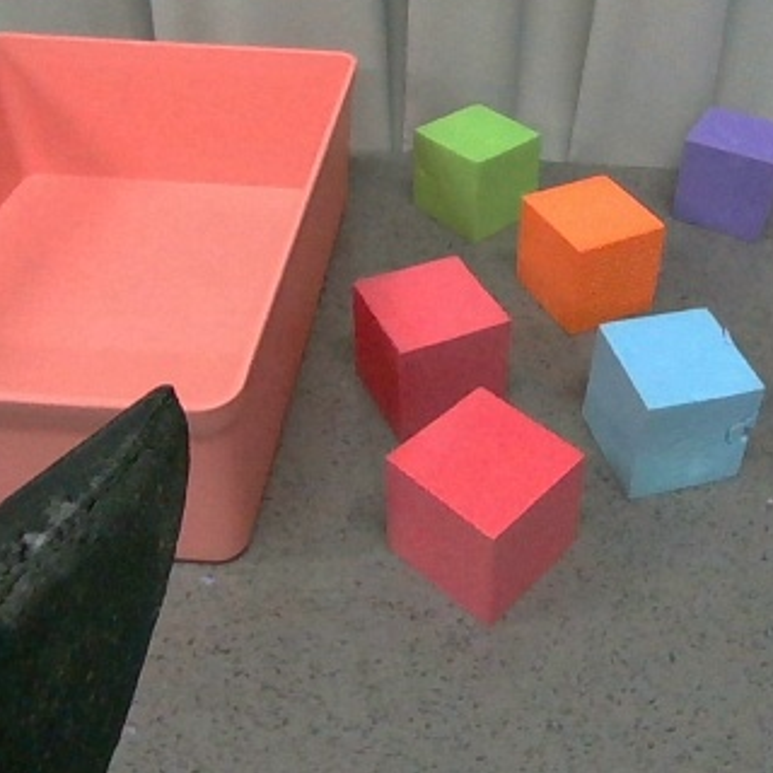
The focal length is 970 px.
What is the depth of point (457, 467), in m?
0.391
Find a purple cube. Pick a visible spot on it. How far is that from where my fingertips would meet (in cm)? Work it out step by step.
Where the fingertips would meet: pixel (591, 423), depth ~ 10.2 cm
Purple cube: pixel (733, 150), depth ~ 63.0 cm
Forward = object depth - fingertip depth = 63.0 - 10.2 = 52.8 cm
Right of the fingertips ~ 14.6 cm
Down from the fingertips ~ -8.2 cm
Straight-line distance = sqrt(forward**2 + right**2 + down**2) = sqrt(52.8**2 + 14.6**2 + (-8.2)**2) = 55.4 cm
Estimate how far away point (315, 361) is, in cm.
52.8
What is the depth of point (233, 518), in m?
0.399
